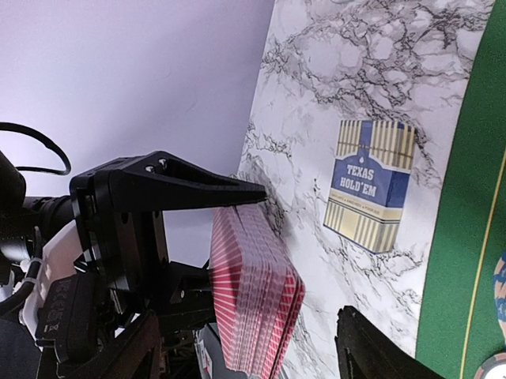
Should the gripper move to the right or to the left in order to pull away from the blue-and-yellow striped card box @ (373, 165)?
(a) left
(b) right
(a) left
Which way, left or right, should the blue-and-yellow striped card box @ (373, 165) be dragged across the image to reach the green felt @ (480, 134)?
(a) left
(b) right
(b) right
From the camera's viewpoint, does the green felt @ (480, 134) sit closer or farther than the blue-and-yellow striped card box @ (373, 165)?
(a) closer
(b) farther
(a) closer
